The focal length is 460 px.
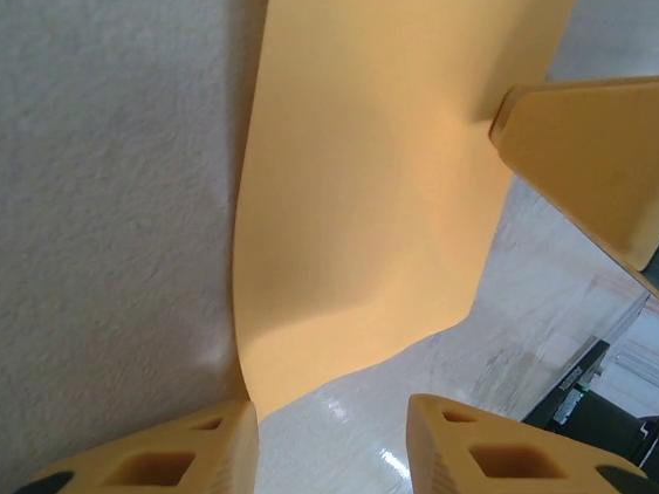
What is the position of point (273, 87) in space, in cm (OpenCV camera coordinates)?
(-0.9, -2.4, 6.9)

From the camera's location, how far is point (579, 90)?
3.62 inches

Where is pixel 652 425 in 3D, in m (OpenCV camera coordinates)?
(0.279, 0.154, 0.392)

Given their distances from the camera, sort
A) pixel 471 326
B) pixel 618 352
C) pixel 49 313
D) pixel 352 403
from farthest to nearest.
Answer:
1. pixel 618 352
2. pixel 471 326
3. pixel 352 403
4. pixel 49 313

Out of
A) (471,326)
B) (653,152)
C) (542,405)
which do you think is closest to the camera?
(653,152)

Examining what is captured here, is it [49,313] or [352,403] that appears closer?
[49,313]

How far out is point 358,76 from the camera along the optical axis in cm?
8.0

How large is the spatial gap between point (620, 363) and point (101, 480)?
0.80 meters

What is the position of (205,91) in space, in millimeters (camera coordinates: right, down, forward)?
(-17, -21, 62)

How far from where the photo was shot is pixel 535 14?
0.11m

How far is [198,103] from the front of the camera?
0.06m

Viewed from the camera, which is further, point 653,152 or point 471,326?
point 471,326

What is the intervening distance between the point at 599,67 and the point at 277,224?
0.13 metres

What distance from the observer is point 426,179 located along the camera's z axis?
0.361 ft

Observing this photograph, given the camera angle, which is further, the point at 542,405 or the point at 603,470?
the point at 542,405

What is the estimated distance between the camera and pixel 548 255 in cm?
21.0

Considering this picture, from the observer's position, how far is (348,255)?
4.02 inches

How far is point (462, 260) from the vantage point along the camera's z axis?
0.15 metres

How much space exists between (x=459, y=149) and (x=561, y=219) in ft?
0.36

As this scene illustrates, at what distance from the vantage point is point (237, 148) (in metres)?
0.07

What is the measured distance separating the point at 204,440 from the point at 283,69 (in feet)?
0.20

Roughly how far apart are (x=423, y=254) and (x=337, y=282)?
0.109ft

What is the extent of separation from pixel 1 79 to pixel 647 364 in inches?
32.29
